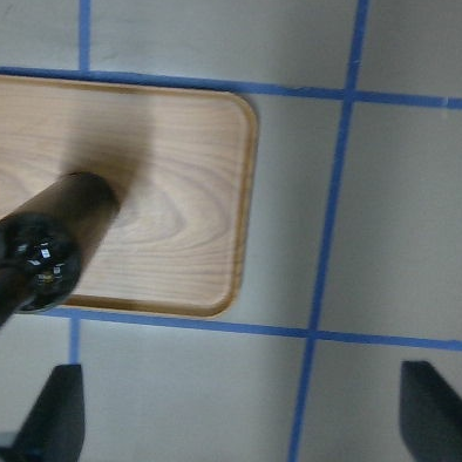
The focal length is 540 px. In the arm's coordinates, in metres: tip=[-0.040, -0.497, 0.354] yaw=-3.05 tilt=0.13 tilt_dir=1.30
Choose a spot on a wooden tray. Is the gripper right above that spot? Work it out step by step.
Wooden tray: at (171, 148)
Spot straight below the gripper: (226, 159)
Offset right in the picture: about -0.052 m
Offset up in the picture: about 0.011 m
Picture right, in the arm's axes = (cos(yaw), sin(yaw)) = (cos(-3.05), sin(-3.05)) = (-0.996, -0.091)
Picture up, in the arm's axes = (-sin(yaw), cos(yaw)) = (0.091, -0.996)
Move = offset right * picture right + offset up * picture up = -0.052 * (-0.996, -0.091) + 0.011 * (0.091, -0.996) = (0.053, -0.006) m
New position = tip + move = (-0.040, -0.497) + (0.053, -0.006) = (0.013, -0.503) m
Length of the move = sqrt(0.053^2 + (-0.006)^2) = 0.053 m
Lined up (within 0.02 m)? 0.053 >= 0.02, so no
